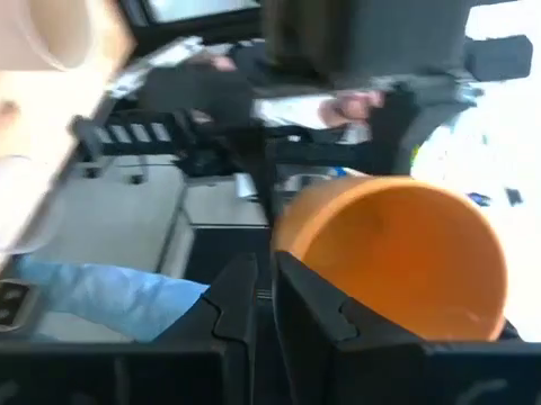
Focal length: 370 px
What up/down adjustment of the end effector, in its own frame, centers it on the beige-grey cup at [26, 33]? 3.3 in up
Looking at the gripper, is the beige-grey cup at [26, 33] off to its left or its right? left
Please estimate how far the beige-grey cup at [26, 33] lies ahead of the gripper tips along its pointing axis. about 7.1 in
